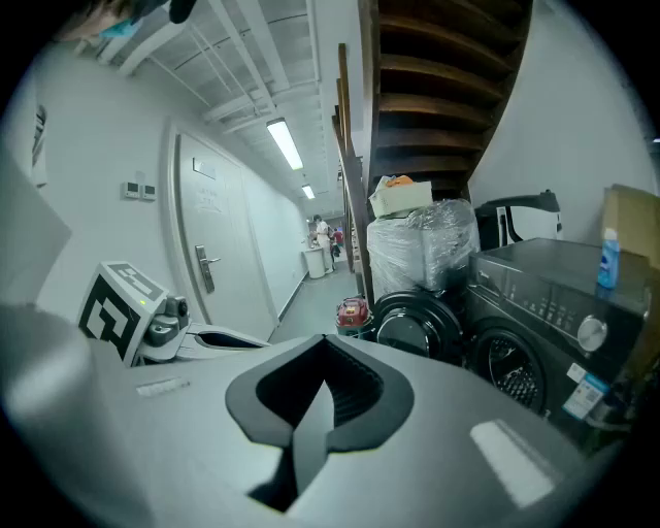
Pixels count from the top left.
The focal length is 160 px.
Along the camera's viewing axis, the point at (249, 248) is 1.6 metres out.
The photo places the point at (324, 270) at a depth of 3.7 metres.
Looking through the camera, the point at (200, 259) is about 0.9 metres away.
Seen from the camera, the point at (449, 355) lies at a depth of 0.5 metres.
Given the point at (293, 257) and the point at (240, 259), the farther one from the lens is the point at (293, 257).
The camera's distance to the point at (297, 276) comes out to 3.2 metres.
